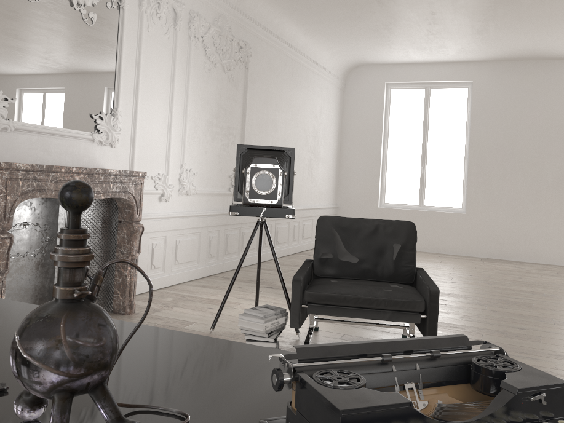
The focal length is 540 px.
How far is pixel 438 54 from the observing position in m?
10.1

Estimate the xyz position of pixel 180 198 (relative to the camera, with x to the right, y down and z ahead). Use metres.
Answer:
(-1.14, -0.15, 6.16)

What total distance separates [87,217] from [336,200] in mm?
7388

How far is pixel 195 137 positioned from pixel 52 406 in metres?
5.88

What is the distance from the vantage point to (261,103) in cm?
788

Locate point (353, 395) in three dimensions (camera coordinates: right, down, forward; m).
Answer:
(0.08, 0.20, 0.61)

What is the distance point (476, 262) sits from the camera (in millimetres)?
9679

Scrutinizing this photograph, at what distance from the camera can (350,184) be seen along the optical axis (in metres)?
11.5

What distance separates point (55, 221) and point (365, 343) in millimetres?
4387

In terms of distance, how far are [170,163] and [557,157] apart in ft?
24.7

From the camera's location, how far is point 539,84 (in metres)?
10.0

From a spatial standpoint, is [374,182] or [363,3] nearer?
[363,3]

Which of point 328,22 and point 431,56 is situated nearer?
point 328,22

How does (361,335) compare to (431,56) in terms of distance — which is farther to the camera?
(431,56)

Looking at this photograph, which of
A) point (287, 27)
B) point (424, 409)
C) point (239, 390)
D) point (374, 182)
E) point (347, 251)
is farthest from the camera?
point (374, 182)

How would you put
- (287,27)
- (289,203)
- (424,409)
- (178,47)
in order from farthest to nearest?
1. (287,27)
2. (178,47)
3. (289,203)
4. (424,409)

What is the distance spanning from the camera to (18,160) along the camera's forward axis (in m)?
4.12

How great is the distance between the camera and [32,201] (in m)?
4.42

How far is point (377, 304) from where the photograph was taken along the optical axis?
358 cm

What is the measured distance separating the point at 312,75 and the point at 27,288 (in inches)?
260

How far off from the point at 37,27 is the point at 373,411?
4.40 m

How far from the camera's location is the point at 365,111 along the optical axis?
37.2 feet

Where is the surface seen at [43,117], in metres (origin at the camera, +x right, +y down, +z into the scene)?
(-1.89, -0.74, 4.30)
